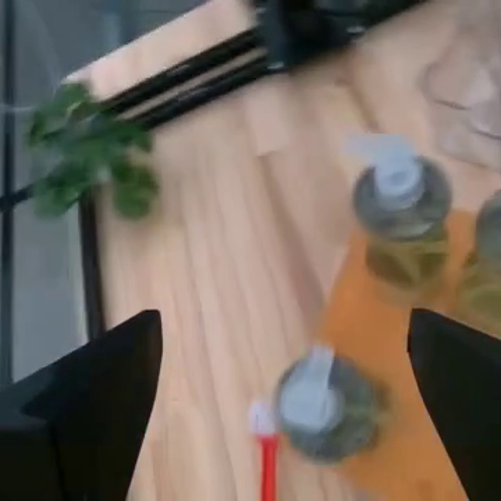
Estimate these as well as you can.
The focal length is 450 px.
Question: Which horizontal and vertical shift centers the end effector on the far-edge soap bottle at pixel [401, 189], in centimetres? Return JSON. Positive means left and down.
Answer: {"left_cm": -7.9, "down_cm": -0.1}

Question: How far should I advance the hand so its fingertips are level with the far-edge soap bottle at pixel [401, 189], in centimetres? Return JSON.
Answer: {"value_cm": 16.4}

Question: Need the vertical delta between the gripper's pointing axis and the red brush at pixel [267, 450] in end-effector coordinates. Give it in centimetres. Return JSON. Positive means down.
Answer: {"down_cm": 27.1}

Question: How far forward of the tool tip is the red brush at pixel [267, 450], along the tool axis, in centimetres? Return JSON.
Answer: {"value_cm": 24.8}

